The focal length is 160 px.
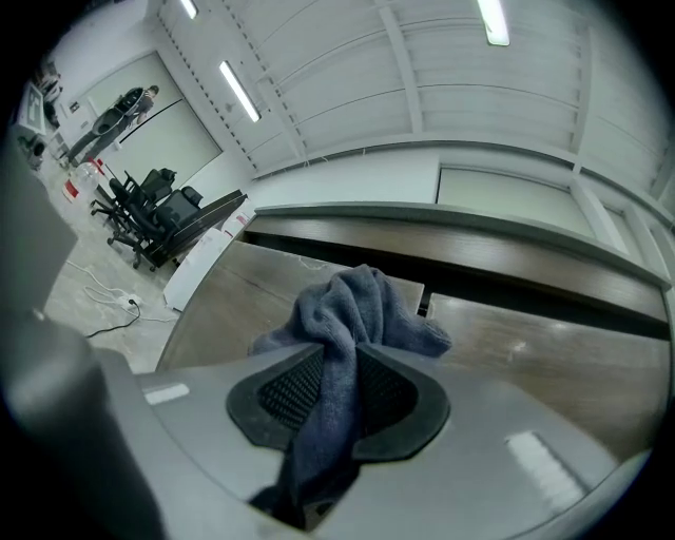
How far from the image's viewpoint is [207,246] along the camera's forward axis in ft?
3.787

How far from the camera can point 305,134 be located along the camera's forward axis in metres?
2.006

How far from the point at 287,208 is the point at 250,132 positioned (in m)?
3.569

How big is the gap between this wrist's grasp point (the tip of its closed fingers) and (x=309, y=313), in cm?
2.6

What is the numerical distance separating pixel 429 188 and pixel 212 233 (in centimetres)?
188.3

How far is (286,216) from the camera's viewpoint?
0.271 m

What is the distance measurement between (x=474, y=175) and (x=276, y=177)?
116.98 inches

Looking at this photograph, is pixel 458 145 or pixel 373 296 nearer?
pixel 373 296

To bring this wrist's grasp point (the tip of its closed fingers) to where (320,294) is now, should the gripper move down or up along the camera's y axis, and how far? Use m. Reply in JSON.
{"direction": "up", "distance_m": 0.031}

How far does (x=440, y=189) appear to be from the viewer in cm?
116.1

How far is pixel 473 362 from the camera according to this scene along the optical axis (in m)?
0.077

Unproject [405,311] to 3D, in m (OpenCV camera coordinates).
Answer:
(0.045, 0.032, 0.107)

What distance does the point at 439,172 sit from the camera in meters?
1.253

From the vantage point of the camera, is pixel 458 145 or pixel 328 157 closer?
pixel 458 145

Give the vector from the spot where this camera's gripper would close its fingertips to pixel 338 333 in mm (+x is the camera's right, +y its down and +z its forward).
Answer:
(4, -8, -5)

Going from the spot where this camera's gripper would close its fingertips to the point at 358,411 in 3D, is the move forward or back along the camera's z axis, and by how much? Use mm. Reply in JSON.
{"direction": "back", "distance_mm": 22}

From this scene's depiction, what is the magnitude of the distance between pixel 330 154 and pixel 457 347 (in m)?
2.529

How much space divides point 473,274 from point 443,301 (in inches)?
1.42

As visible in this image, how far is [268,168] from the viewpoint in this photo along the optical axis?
9.416ft

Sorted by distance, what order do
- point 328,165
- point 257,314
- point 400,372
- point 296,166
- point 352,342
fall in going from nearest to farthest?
1. point 400,372
2. point 352,342
3. point 257,314
4. point 328,165
5. point 296,166

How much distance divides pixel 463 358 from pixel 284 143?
10.541 ft

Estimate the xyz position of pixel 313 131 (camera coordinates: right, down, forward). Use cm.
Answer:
(-43.1, -201.2, 191.4)

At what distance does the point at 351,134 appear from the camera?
1.748m

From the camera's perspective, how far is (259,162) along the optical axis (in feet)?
9.379

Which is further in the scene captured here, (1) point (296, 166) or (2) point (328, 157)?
(1) point (296, 166)

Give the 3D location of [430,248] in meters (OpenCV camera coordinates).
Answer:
(0.081, -0.017, 0.134)

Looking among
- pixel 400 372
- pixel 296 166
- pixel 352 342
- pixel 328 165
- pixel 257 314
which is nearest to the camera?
pixel 400 372
